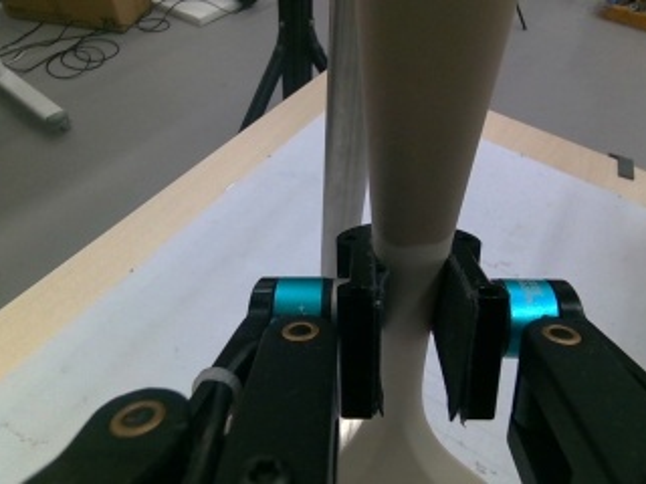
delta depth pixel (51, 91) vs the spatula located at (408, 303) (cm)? 161.2 cm.
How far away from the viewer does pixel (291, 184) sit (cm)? 49.9 cm.
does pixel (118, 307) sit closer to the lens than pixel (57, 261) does Yes.
